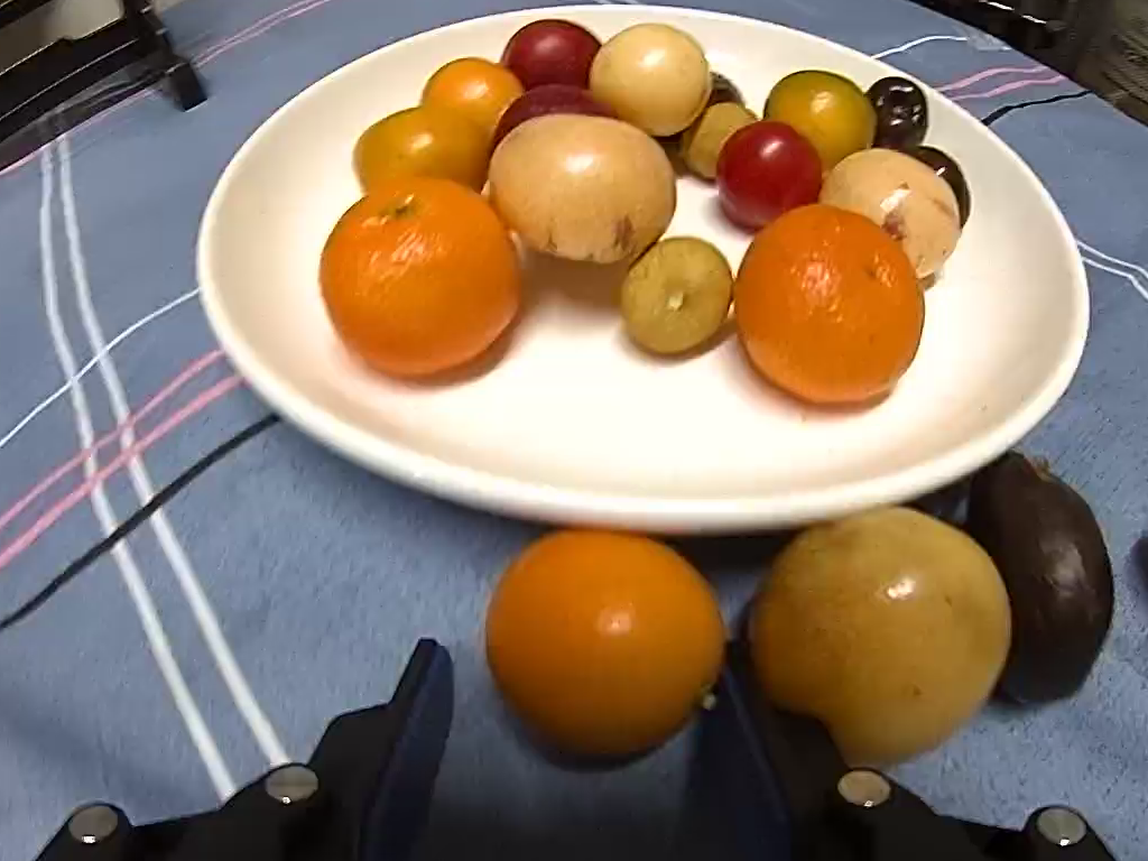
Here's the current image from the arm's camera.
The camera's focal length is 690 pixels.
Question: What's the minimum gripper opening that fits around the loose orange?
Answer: approx. 3.8 centimetres

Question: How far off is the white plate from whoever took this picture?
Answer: approx. 11.2 centimetres

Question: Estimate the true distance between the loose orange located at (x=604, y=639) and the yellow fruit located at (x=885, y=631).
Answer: approx. 4.1 centimetres

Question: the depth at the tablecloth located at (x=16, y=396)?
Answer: approx. 17.2 centimetres

